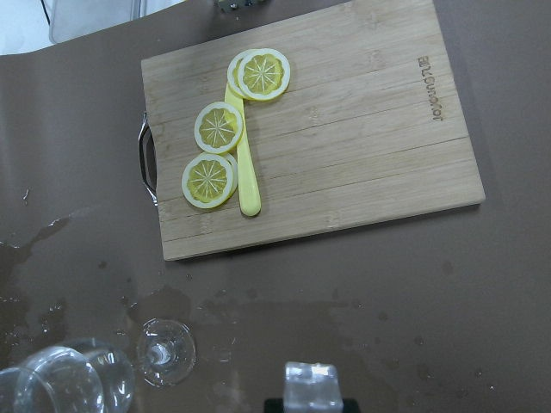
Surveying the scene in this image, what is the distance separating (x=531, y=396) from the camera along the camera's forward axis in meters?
0.355

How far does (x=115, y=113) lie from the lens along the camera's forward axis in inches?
19.12

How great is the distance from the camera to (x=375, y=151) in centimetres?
39.9

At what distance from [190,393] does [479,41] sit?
18.68 inches

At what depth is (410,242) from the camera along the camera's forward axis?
1.297 feet

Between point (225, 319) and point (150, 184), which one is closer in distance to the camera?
point (225, 319)

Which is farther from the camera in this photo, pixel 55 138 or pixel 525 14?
pixel 55 138

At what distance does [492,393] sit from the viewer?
362 millimetres

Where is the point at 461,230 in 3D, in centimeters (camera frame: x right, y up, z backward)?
(17.9, -2.4, -38.7)

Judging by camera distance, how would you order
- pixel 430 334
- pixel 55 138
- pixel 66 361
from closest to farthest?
pixel 66 361 < pixel 430 334 < pixel 55 138

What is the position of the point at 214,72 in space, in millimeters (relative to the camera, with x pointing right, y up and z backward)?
(-69, 149, -448)

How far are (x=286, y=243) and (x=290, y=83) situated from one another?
171 millimetres

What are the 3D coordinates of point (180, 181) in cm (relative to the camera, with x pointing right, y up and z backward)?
(-10.5, 2.6, -43.7)

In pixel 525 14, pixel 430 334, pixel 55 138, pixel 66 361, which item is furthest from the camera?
pixel 55 138

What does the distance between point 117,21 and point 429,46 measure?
445 millimetres

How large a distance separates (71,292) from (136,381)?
129mm

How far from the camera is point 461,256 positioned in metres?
0.384

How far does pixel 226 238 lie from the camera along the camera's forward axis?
1.369 feet

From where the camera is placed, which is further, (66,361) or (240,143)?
(240,143)

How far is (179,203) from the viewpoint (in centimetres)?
43.3

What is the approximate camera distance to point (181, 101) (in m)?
0.451

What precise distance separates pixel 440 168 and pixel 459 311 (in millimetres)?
138

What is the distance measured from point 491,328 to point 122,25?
1.766ft
